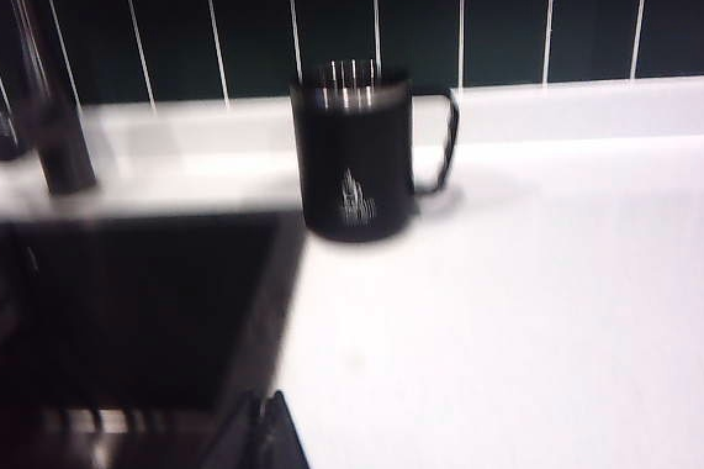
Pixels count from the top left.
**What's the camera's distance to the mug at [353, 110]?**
About 36.4 centimetres

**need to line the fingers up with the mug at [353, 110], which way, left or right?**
Right

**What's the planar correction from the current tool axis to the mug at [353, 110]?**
2.3 centimetres right, 6.1 centimetres down

